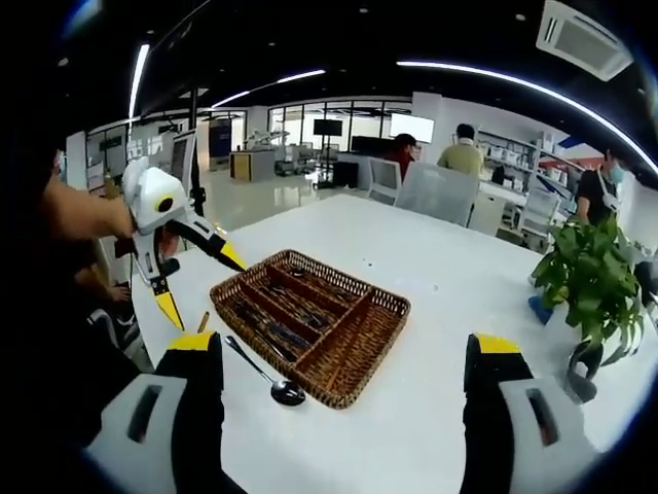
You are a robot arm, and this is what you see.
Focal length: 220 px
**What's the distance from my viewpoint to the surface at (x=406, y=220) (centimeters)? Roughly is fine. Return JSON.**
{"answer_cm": 103}

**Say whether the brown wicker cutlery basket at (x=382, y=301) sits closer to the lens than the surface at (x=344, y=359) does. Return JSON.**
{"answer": false}

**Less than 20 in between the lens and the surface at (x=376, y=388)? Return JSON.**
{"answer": true}

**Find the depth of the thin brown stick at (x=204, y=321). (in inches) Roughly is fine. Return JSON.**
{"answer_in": 15}

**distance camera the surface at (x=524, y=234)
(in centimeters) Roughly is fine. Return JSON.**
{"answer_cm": 192}

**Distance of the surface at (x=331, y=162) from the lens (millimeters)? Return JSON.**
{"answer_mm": 5329}

